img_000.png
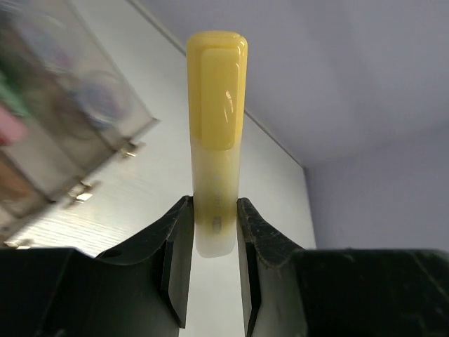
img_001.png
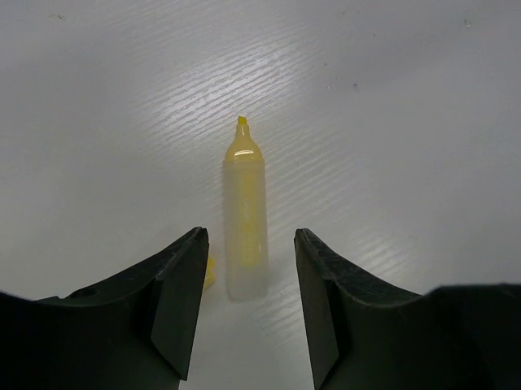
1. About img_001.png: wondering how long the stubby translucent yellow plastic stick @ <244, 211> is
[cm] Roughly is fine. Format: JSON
{"answer_cm": 11}
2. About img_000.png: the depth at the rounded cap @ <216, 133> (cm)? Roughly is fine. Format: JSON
{"answer_cm": 12}
